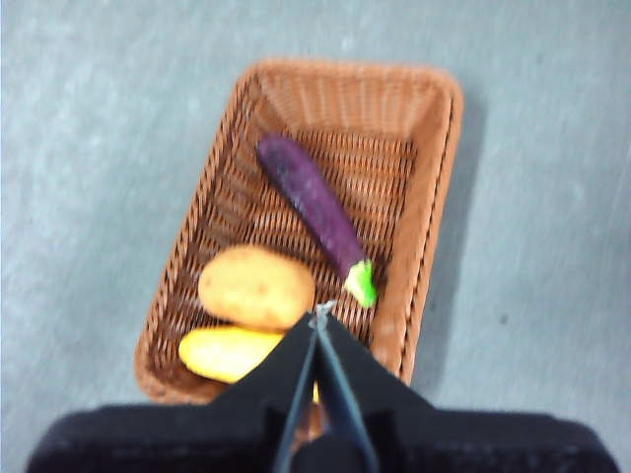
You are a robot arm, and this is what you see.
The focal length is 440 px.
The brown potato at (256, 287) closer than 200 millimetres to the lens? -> no
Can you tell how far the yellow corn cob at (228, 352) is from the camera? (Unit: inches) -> 12.3 inches
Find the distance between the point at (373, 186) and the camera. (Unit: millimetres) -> 390 millimetres
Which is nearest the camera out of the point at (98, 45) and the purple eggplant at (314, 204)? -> the purple eggplant at (314, 204)
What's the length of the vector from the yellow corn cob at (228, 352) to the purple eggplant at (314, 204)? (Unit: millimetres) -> 128 millimetres
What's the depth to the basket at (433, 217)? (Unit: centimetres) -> 31.2 centimetres
